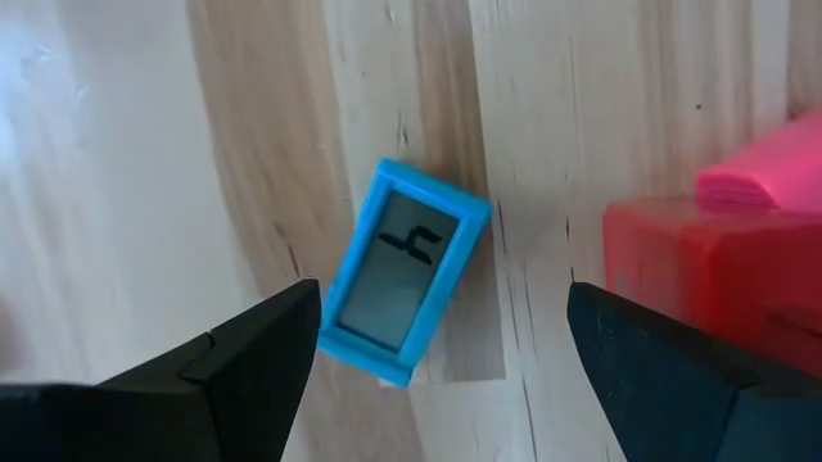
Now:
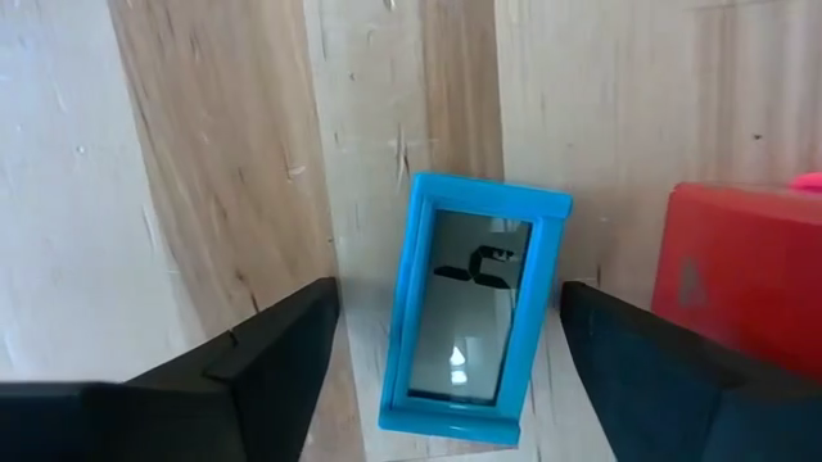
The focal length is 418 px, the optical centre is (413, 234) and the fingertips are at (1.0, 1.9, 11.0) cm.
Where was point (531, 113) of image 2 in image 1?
[504, 99]
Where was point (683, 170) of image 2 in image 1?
[636, 156]
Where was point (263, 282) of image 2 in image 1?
[298, 236]
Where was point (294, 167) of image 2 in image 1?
[320, 143]
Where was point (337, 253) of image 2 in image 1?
[353, 209]
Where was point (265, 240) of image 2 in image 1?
[299, 202]
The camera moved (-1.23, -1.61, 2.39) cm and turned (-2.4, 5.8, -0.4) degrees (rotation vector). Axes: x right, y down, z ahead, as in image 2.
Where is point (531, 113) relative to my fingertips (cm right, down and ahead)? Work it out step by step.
Same point in image 1: (504, 99)
Lens distortion: small
Without the rotation = (504, 99) rotated by (2.4, -5.8, 0.4) degrees = (462, 82)
Shift in x = 462 - 531 = -69 px
Pixels from centre = 462 - 413 = 49 px
Depth = (focal length * move right - pixels from centre * move ahead) / shift = (418 * (-1.23) - 49 * 2.39) / (-69) = (-514.14 - 117.11) / (-69) = -631.25 / (-69) = 9.1 cm
Right of the camera = (x - centre x) * depth / focal length = (531 - 413) * 9.1 / 418 = 2.6 cm
Down from the camera = (y - centre y) * depth / focal length = (113 - 234) * 9.1 / 418 = -2.6 cm
Offset = (right, down, depth) - fingertips = (2.6, -2.6, 9.1) - (1.0, 1.9, 11.0) = (1.6, -4.5, -1.9) cm
If I closed now, would that point be between the fingertips? no
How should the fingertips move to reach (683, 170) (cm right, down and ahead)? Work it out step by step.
Same point in image 1: (636, 156)
Lens distortion: small
Without the rotation = (636, 156) rotated by (2.4, -5.8, 0.4) degrees = (586, 143)
Shift in x = 586 - 683 = -97 px
Pixels from centre = 586 - 413 = 173 px
Depth = (focal length * move right - pixels from centre * move ahead) / shift = (418 * (-1.23) - 173 * 2.39) / (-97) = (-514.14 - 413.47) / (-97) = -927.61 / (-97) = 9.6 cm
Right of the camera = (x - centre x) * depth / focal length = (683 - 413) * 9.6 / 418 = 6.2 cm
Down from the camera = (y - centre y) * depth / focal length = (170 - 234) * 9.6 / 418 = -1.5 cm
Offset = (right, down, depth) - fingertips = (6.2, -1.5, 9.6) - (1.0, 1.9, 11.0) = (5.2, -3.4, -1.4) cm
If I closed now, would that point be between the fingertips? no
